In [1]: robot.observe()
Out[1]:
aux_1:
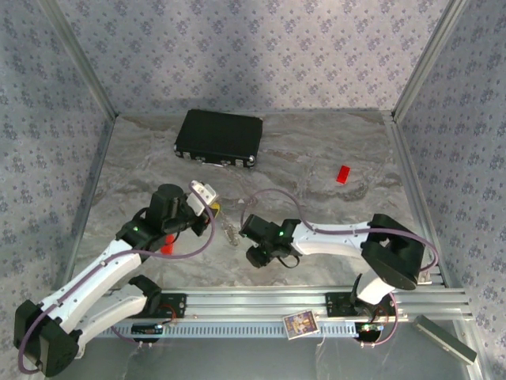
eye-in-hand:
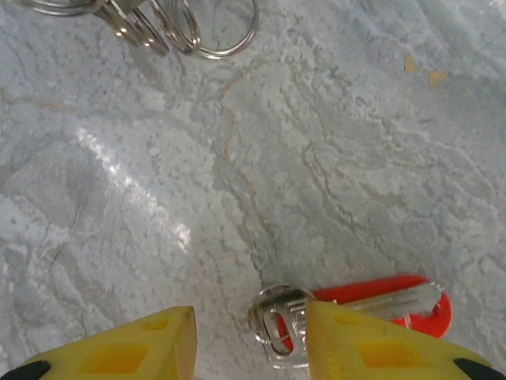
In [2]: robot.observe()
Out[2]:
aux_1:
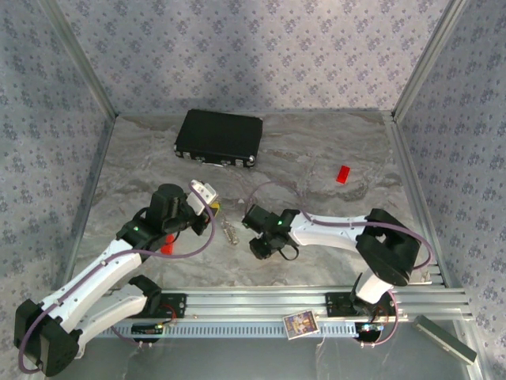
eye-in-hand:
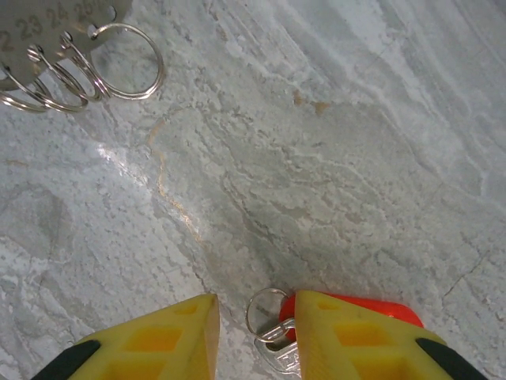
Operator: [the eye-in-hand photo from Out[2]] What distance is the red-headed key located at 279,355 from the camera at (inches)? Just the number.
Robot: 4.5
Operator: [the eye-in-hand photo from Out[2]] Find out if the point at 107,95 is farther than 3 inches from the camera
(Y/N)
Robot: Y
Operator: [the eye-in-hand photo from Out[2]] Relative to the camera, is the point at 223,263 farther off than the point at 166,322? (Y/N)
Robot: Y
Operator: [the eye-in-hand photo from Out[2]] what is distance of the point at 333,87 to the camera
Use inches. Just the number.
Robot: 3.8
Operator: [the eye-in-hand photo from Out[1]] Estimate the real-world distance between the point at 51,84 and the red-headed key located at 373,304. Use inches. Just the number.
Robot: 4.6
